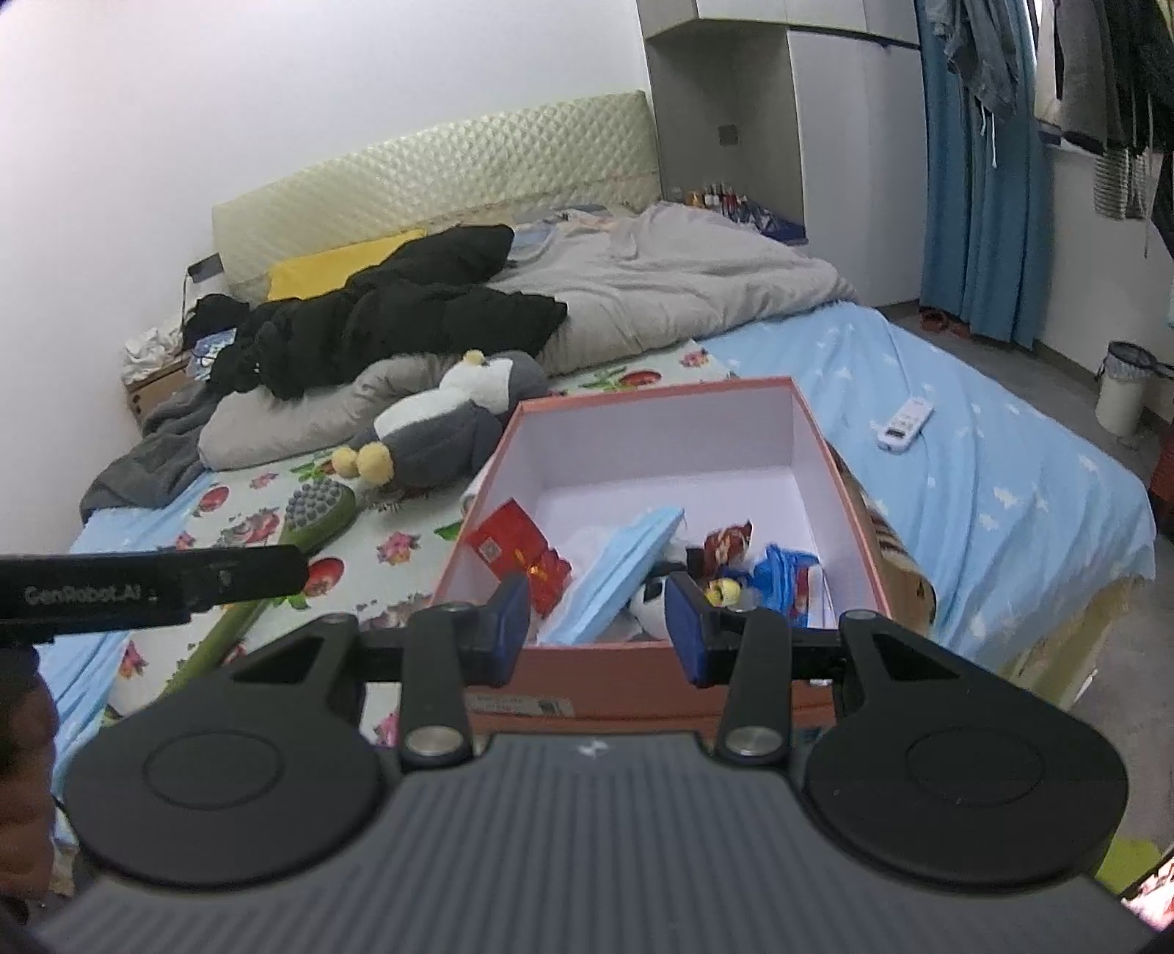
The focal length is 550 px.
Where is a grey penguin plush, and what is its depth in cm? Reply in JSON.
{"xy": [438, 435], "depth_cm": 64.5}
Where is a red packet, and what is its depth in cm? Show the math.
Location: (507, 538)
Edges: (501, 579), (547, 541)
Size in pixels = sqrt((547 - 501)^2 + (579 - 541)^2) = 60 px
Physical size ≈ 5.2 cm
Depth = focal length * physical size / size in pixels = 550 * 5.2 / 60 = 47.7 cm
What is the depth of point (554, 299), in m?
0.864
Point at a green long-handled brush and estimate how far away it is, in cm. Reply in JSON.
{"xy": [320, 508], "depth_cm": 64.0}
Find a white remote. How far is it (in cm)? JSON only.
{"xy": [915, 412], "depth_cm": 64.7}
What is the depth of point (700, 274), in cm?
105.4
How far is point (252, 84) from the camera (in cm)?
147.6
